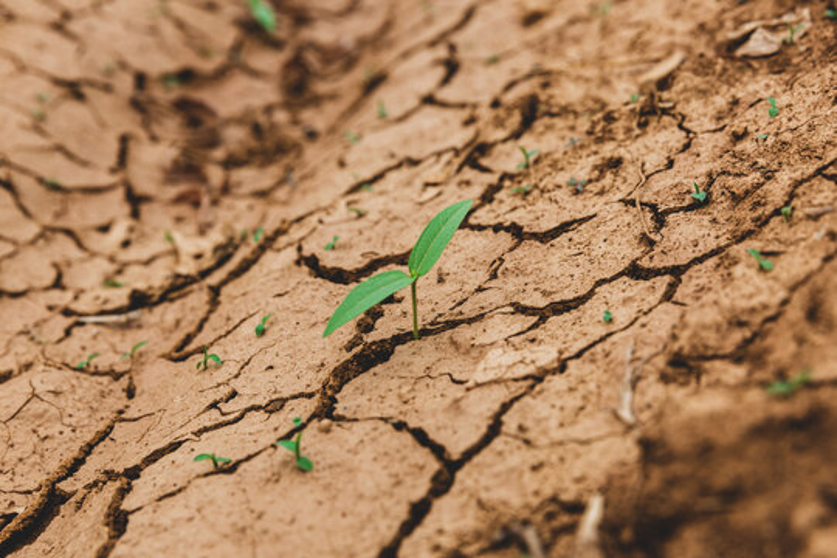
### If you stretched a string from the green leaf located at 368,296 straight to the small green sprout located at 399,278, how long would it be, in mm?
13 millimeters

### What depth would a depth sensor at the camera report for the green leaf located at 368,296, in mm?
244 millimeters

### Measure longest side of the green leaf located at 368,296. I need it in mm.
36 millimeters

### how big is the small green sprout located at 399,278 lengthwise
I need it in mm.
72 millimeters

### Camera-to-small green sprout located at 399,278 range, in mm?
247 millimeters

